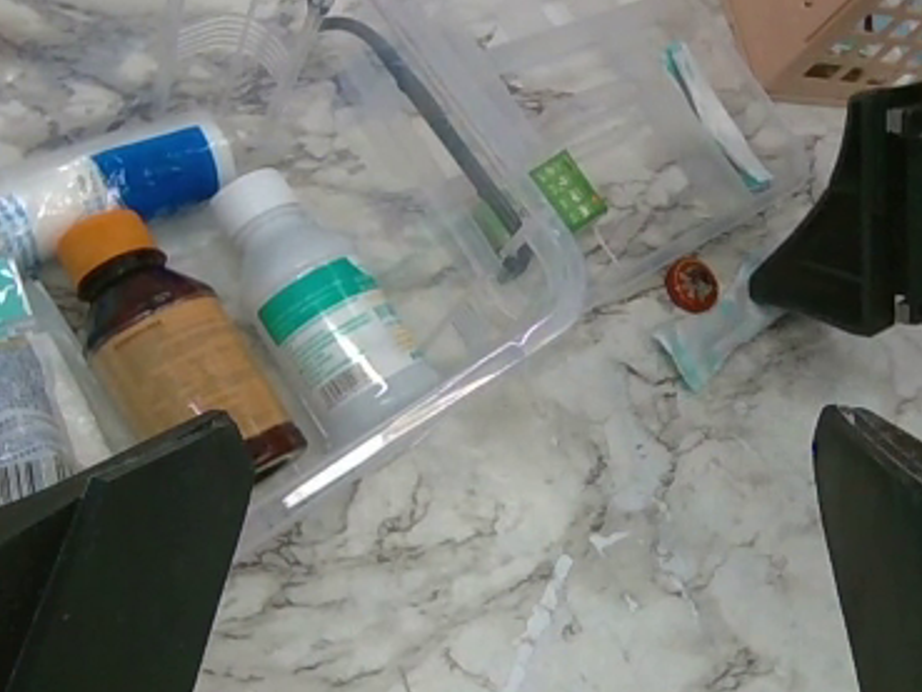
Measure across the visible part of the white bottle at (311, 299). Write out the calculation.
Physical size ≈ 3.9 cm
Endpoints: (263, 332), (361, 267)
Size in pixels = √((361 − 263)² + (332 − 267)²) = 118 px
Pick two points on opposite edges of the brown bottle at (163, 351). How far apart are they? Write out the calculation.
Physical size ≈ 4.2 cm
Endpoints: (105, 389), (226, 313)
Size in pixels = √((226 − 105)² + (389 − 313)²) = 143 px
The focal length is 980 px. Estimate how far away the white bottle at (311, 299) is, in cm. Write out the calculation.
Depth = focal length × physical size ÷ size in pixels = 980 × 3.9 ÷ 118 = 32.4 cm
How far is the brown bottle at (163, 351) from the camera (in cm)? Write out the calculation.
Depth = focal length × physical size ÷ size in pixels = 980 × 4.2 ÷ 143 = 28.8 cm
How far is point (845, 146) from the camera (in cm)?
39.7
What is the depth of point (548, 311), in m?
0.276
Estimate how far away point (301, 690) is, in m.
0.319
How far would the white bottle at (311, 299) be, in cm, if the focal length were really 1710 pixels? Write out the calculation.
Depth = focal length × physical size ÷ size in pixels = 1710 × 3.9 ÷ 118 = 56.5 cm
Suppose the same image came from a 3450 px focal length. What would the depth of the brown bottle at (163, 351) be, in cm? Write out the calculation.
Depth = focal length × physical size ÷ size in pixels = 3450 × 4.2 ÷ 143 = 101.3 cm
